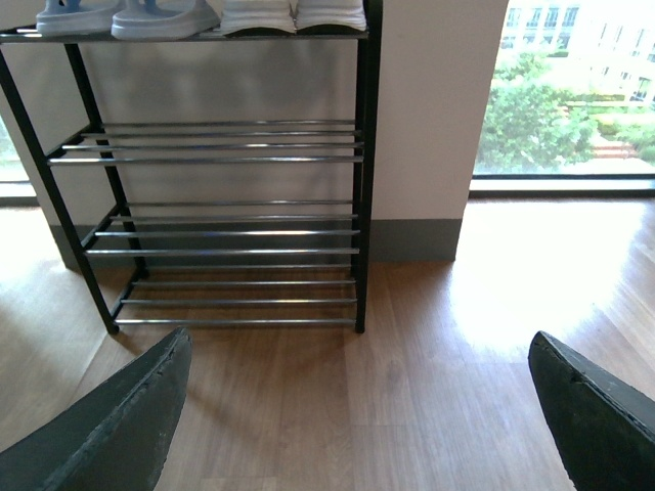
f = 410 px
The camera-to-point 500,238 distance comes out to one hundred ten centimetres.
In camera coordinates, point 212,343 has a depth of seventy-eight centimetres.
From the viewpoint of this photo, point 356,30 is fifty-two centimetres away.
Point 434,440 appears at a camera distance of sixty-two centimetres.
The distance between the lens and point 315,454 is sixty centimetres.
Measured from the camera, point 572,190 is one hundred twenty-seven centimetres away.
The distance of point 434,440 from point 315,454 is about eighteen centimetres.
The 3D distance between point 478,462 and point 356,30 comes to sixty-two centimetres.
